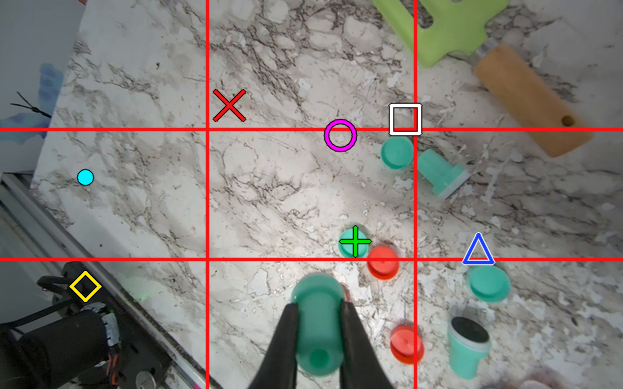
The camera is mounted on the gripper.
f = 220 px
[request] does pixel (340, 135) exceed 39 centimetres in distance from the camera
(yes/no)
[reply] No.
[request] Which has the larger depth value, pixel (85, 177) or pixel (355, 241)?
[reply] Pixel (85, 177).
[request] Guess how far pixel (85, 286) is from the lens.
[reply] 28.4 centimetres.
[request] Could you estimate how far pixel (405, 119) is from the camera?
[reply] 18.7 centimetres.
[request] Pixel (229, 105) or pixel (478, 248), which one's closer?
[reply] Pixel (478, 248).
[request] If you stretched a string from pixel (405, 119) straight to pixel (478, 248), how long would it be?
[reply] 11.3 centimetres.
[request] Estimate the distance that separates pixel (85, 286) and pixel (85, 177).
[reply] 13.6 centimetres.
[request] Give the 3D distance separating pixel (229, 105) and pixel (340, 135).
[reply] 12.7 centimetres.
